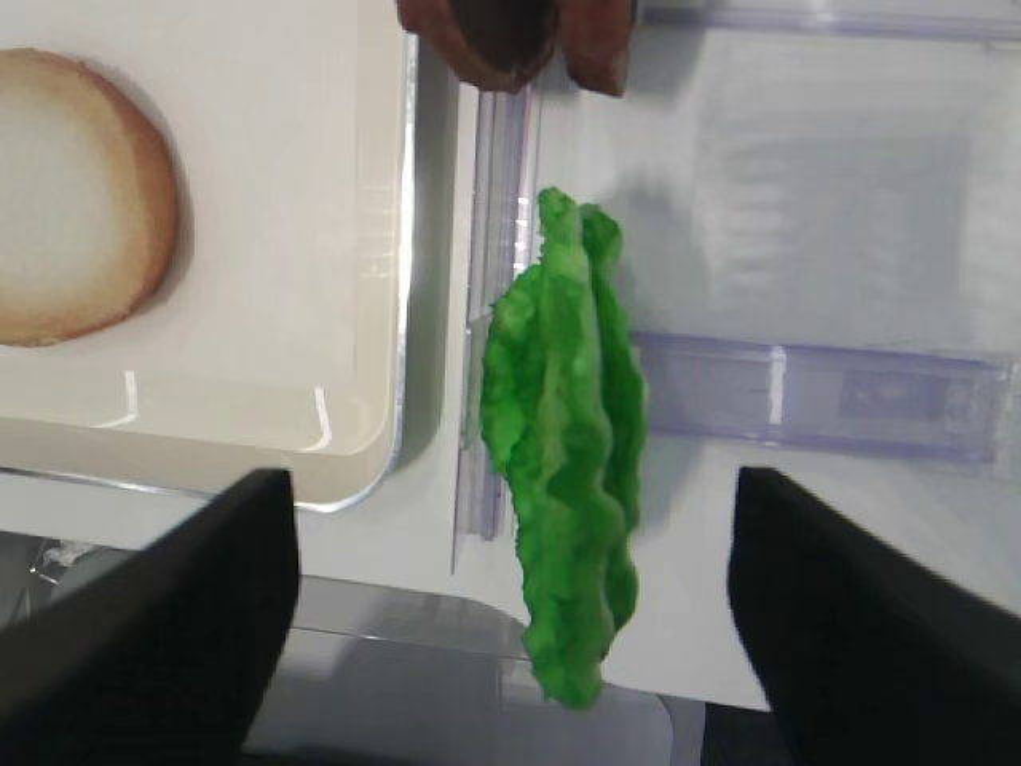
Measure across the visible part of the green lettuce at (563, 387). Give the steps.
Physical size ≈ 10.5 cm
Endpoints: (563, 192), (563, 704)
Size in the image = 704 − 192 = 512 px
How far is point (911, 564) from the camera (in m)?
0.089
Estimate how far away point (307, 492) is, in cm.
26.0
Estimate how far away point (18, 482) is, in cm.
29.9
